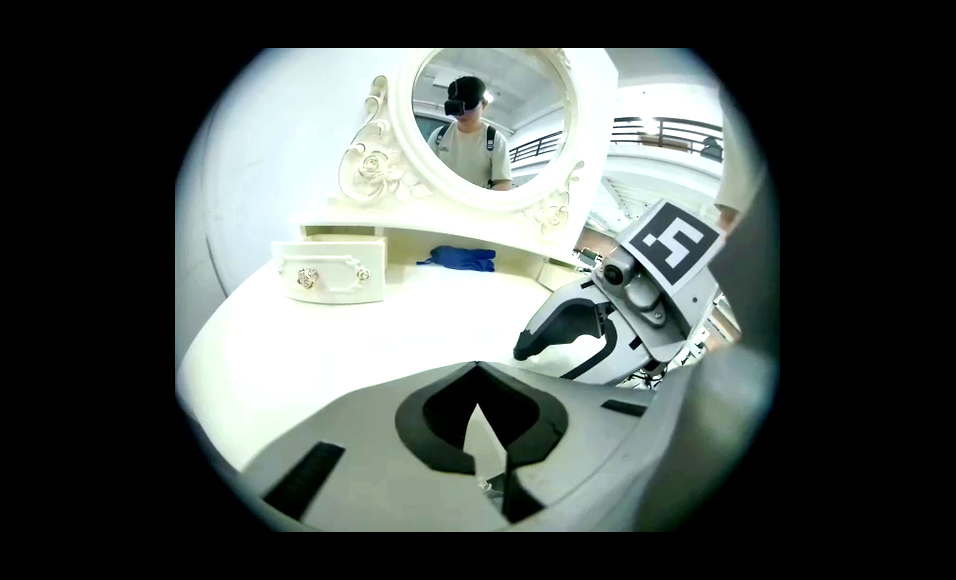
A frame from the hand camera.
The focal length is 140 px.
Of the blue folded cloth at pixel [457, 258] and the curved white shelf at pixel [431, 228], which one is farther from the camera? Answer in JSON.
{"estimate": "blue folded cloth"}
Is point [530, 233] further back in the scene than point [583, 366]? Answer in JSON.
{"estimate": true}
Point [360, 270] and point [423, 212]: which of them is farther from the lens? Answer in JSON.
{"estimate": "point [423, 212]"}
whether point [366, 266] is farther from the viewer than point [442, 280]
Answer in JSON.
{"estimate": false}
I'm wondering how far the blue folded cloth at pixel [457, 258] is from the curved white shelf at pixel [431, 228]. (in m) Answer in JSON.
{"estimate_m": 0.106}
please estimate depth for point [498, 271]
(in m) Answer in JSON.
{"estimate_m": 0.372}
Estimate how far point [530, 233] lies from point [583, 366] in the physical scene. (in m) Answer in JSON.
{"estimate_m": 0.419}
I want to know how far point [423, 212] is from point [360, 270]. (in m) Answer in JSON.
{"estimate_m": 0.228}
